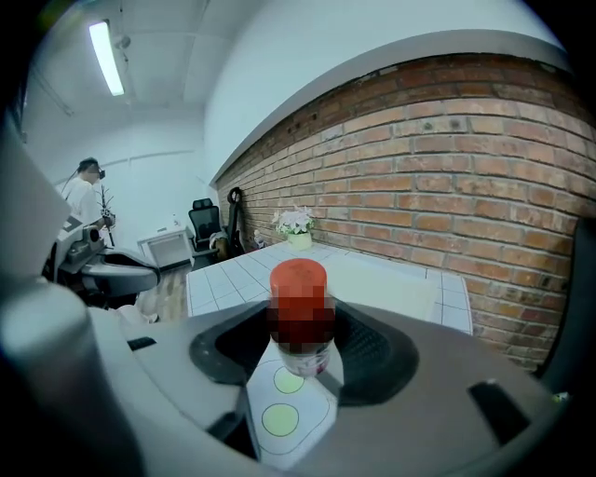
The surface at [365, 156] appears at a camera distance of 44.7 centimetres.
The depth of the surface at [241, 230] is 167.3 centimetres.
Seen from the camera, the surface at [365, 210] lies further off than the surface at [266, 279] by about 7.0 centimetres.
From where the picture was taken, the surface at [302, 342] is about 7.8 centimetres away.
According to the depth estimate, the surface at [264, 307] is 8.4 centimetres from the camera.
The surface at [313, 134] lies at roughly 58.3 centimetres from the camera.
